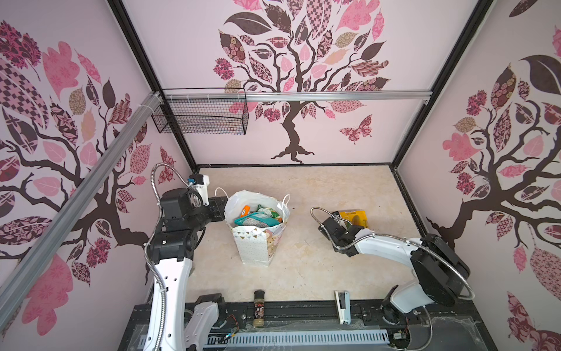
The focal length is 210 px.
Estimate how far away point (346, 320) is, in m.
0.724
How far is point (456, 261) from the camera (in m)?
0.466
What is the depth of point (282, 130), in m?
1.111
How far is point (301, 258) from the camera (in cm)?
89.2
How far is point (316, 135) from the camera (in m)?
1.152
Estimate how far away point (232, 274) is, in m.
0.856
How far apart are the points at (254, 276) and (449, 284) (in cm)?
63.9
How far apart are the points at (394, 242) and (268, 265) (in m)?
0.511
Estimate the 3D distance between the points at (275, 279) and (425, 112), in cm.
100.5
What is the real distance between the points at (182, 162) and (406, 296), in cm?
115.6
